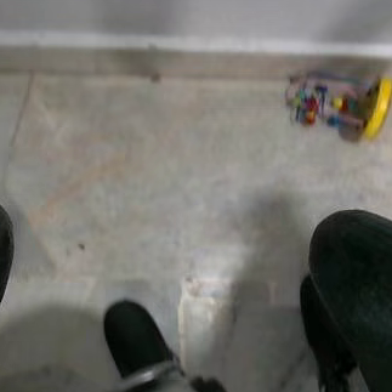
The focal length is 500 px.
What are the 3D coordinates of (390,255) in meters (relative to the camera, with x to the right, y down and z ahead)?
(0.030, 0.009, 0.082)

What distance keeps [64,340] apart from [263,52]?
0.459m

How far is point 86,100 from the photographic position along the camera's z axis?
0.687 meters

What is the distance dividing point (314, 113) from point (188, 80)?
0.604 feet

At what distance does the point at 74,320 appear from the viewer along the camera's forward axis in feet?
2.103

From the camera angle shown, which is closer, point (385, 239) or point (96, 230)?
point (385, 239)

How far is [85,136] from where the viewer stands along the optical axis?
26.75 inches

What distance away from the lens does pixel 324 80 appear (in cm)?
72.6

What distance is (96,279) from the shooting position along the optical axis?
0.653 meters

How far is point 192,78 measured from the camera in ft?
2.341

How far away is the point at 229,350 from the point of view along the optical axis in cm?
66.6

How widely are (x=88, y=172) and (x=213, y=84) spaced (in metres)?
0.221

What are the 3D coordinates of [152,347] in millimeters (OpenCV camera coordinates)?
(-54, 188, 613)

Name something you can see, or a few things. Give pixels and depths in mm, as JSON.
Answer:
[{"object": "floor", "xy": [138, 173], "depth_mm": 683}]

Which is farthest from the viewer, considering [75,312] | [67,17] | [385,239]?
[75,312]

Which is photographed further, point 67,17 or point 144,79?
point 144,79

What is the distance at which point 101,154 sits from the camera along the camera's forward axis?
679mm

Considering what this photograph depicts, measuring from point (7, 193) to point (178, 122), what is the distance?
0.853 ft
